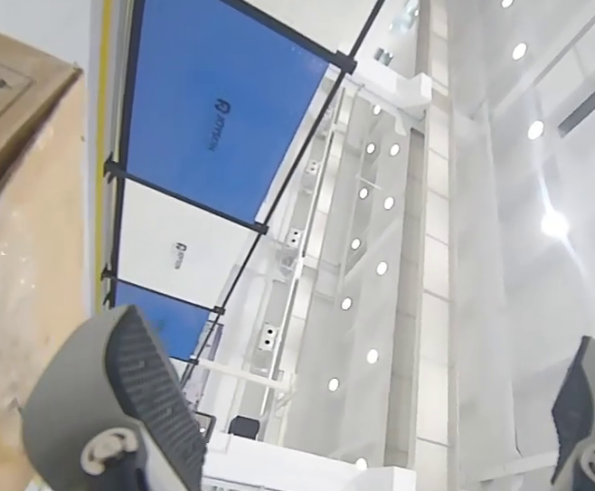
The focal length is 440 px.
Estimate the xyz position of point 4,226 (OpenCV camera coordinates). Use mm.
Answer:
(-133, -8, 218)

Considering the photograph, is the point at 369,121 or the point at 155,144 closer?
the point at 155,144

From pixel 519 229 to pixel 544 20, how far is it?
5.179 m

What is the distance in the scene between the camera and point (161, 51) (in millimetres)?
2585

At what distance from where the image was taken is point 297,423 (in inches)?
399.39

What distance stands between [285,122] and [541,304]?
23.916ft

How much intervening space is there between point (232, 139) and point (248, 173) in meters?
0.254

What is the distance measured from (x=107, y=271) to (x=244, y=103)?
233.7cm

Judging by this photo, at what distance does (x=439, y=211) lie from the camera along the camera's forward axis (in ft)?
34.991

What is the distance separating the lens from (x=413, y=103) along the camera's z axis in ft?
36.878

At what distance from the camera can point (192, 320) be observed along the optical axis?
183.71 inches

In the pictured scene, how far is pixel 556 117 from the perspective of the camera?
29.950ft

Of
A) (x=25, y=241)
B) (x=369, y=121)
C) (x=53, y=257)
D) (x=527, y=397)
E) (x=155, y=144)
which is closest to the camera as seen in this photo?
(x=25, y=241)

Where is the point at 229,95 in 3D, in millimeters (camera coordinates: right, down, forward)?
(-375, -837, 2676)

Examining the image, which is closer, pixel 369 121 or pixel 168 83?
pixel 168 83

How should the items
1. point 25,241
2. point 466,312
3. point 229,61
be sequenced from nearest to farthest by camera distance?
point 25,241, point 229,61, point 466,312

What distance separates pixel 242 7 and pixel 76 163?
2318mm

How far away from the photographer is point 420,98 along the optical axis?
443.23 inches

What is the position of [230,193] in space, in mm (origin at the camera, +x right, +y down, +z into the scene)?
(-461, -359, 3234)

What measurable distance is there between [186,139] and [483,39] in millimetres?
11850

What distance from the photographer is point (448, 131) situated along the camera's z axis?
1178.2 cm

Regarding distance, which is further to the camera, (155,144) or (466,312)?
(466,312)

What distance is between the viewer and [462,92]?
11755 mm
